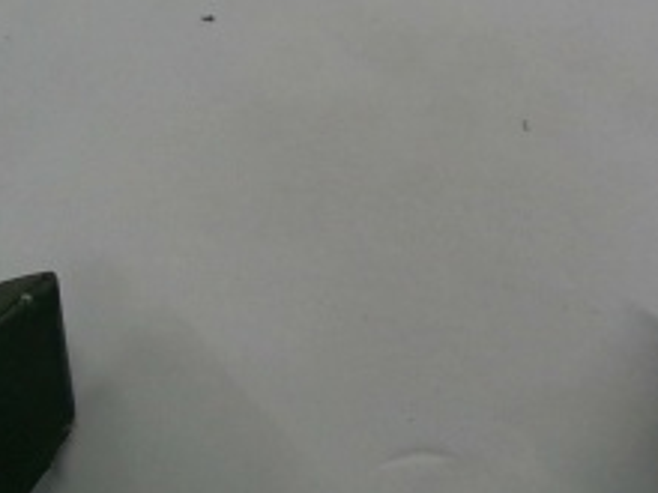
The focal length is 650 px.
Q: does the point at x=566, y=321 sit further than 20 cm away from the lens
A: no
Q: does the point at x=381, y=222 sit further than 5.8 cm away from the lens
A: yes
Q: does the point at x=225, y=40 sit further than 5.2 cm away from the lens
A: yes
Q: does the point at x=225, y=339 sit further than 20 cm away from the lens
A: no
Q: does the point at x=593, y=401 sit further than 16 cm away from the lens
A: no
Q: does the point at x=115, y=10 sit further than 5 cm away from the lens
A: yes
